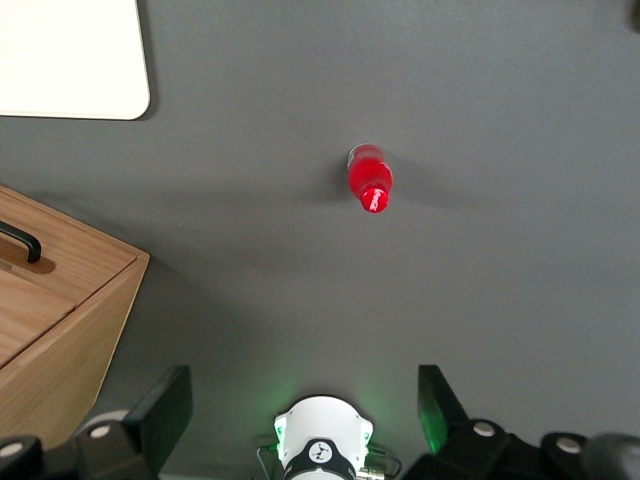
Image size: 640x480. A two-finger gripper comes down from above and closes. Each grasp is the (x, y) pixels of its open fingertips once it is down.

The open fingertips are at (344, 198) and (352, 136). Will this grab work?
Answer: No

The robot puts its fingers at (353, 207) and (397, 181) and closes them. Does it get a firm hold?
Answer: Yes

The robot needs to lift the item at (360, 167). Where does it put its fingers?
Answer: [[348, 194], [395, 180]]

